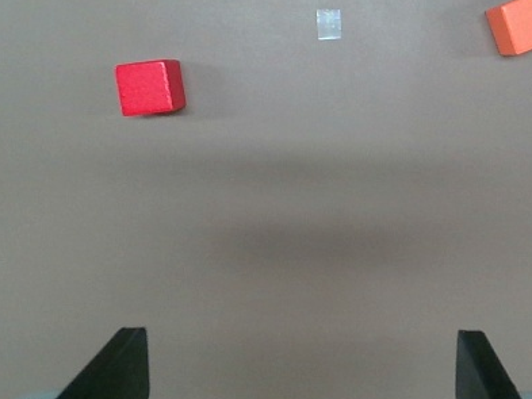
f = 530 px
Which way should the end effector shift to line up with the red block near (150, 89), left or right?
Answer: Left
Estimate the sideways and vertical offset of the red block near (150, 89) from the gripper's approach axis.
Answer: Left by 166 millimetres and up by 84 millimetres
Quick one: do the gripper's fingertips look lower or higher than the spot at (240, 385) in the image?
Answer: Higher
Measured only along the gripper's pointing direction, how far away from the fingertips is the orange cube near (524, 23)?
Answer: 346 millimetres
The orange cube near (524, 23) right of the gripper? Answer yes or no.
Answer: Yes
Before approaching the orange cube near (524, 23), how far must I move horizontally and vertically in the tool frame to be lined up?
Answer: Right by 187 millimetres and up by 146 millimetres
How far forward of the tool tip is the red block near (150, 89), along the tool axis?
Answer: 338 millimetres
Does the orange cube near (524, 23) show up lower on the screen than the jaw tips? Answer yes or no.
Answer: No
